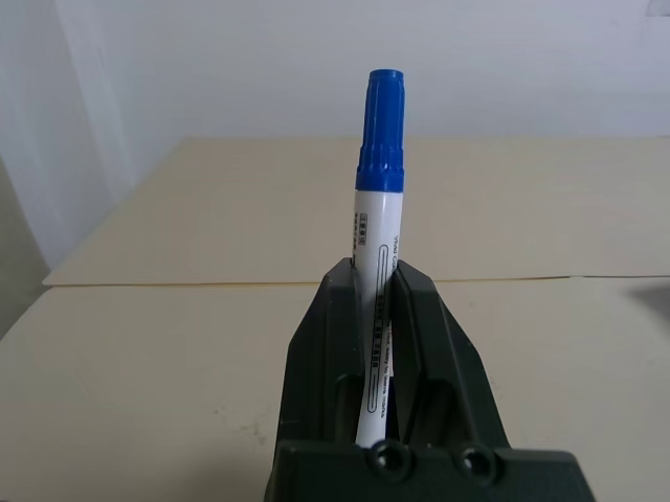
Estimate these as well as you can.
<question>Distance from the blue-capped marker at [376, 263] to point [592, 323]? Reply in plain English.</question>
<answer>Measured point to point, point [592, 323] and the blue-capped marker at [376, 263] are 278 millimeters apart.</answer>
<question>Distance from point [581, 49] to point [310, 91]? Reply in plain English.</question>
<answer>Measured point to point, point [310, 91] and point [581, 49] are 477 millimeters apart.</answer>
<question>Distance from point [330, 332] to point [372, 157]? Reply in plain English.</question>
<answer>Measured point to point, point [372, 157] and point [330, 332] are 50 millimeters apart.</answer>
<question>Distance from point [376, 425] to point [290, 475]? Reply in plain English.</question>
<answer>Measured point to point, point [290, 475] and point [376, 425] are 74 millimeters apart.</answer>
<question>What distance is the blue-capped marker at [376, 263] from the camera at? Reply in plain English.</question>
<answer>The z-distance from the camera to the blue-capped marker at [376, 263] is 115 millimeters.</answer>
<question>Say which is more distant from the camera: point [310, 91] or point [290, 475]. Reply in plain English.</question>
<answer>Of point [310, 91] and point [290, 475], the camera is farther from point [310, 91].</answer>
